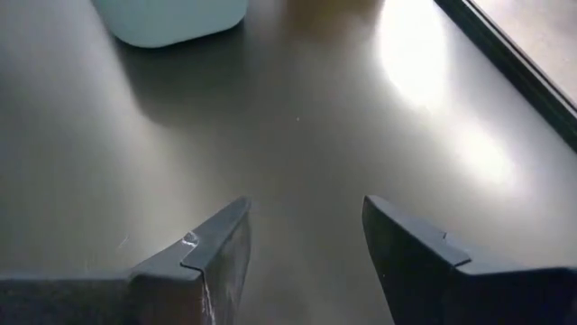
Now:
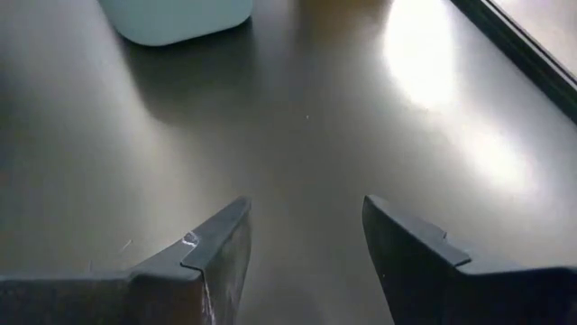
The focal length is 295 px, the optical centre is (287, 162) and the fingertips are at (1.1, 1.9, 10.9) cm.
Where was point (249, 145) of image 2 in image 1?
[242, 146]
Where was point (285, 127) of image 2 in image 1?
[278, 128]
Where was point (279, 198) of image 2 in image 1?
[272, 197]
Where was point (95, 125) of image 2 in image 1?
[89, 126]
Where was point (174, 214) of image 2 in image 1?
[169, 214]
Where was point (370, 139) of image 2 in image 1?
[364, 140]
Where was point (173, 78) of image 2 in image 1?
[167, 80]
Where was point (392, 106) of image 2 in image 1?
[385, 108]
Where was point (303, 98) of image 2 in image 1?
[296, 100]
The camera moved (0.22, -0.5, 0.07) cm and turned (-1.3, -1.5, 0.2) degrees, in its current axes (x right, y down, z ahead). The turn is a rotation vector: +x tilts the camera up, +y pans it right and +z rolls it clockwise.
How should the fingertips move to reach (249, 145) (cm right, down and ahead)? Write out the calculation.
In image 1: (242, 146)
Lens distortion: small
Corrected for the turn = (242, 146) rotated by (1.3, 1.5, -0.2) degrees = (250, 139)
Parallax in y = 139 - 145 = -6 px, too small to triangulate
Depth: about 27.8 cm
Right of the camera = (x - centre x) * depth / focal length = (249 - 287) * 27.8 / 295 = -3.6 cm
Down from the camera = (y - centre y) * depth / focal length = (145 - 162) * 27.8 / 295 = -1.6 cm
From the fingertips = (right, down, depth) - fingertips = (-3.6, -1.6, 27.8) - (1.1, 1.9, 10.9) = (-4.7, -3.5, 16.9) cm
Would closing now pinch that exact spot? no
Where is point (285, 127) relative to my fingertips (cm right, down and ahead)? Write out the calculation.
In image 1: (278, 128)
Lens distortion: small
Corrected for the turn = (278, 128) rotated by (1.3, 1.5, -0.2) degrees = (286, 121)
Parallax in y = 121 - 127 = -6 px, too small to triangulate
Depth: about 29.1 cm
Right of the camera = (x - centre x) * depth / focal length = (285 - 287) * 29.1 / 295 = -0.2 cm
Down from the camera = (y - centre y) * depth / focal length = (127 - 162) * 29.1 / 295 = -3.5 cm
From the fingertips = (right, down, depth) - fingertips = (-0.2, -3.5, 29.1) - (1.1, 1.9, 10.9) = (-1.3, -5.4, 18.2) cm
Would closing now pinch that exact spot? no
